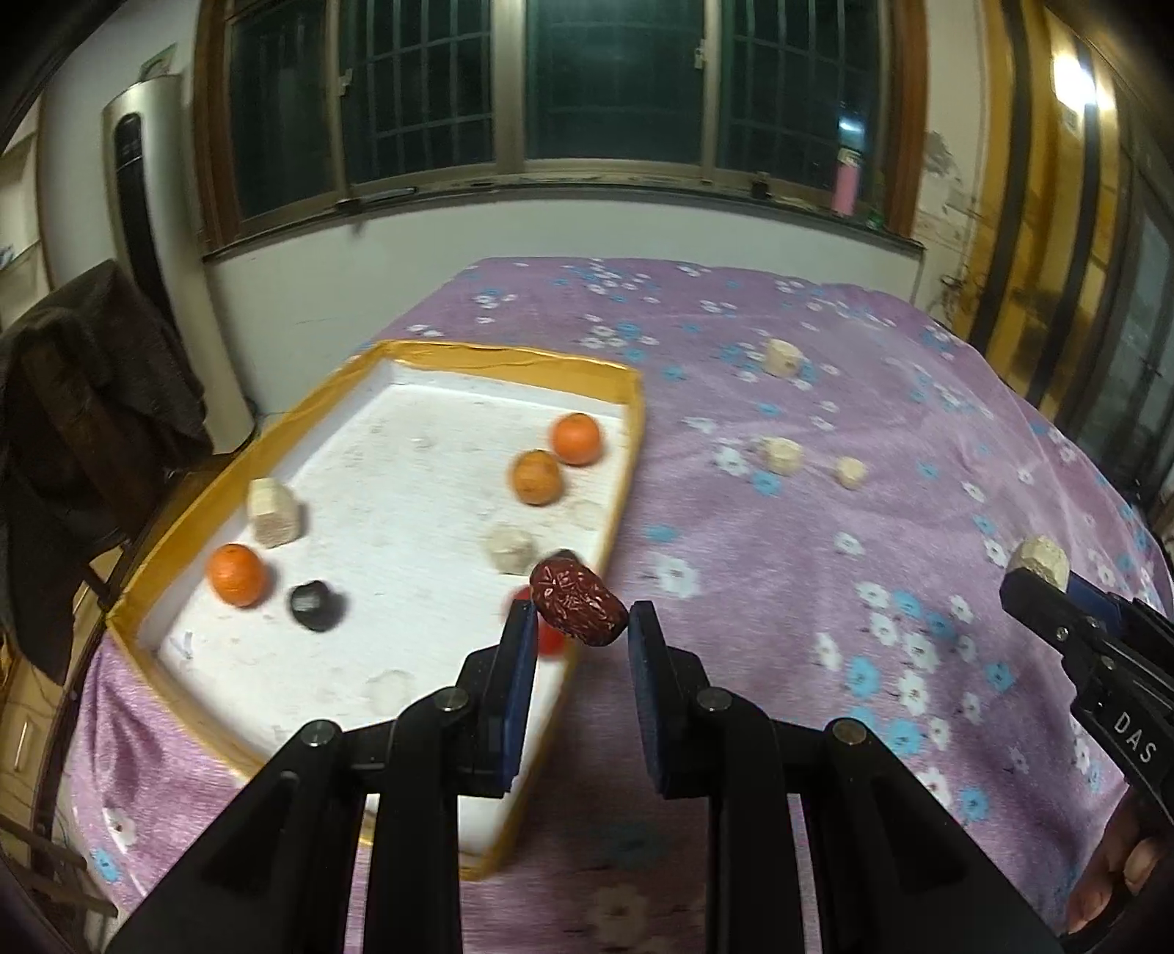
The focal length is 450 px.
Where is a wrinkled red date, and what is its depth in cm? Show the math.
Position in the image: (577, 600)
Edges: (552, 625), (598, 579)
Size in the image = √((598 - 552)² + (625 - 579)²) = 65 px
Actual size ≈ 1.7 cm
Depth = focal length × actual size / size in the image = 450 × 1.7 / 65 = 11.8 cm
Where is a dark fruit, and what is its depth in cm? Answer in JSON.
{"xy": [316, 606], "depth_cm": 18.1}
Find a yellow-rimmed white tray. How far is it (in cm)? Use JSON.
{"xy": [632, 448], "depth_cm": 23.9}
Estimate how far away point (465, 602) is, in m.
0.209
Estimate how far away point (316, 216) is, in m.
1.124
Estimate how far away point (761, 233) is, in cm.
111.0
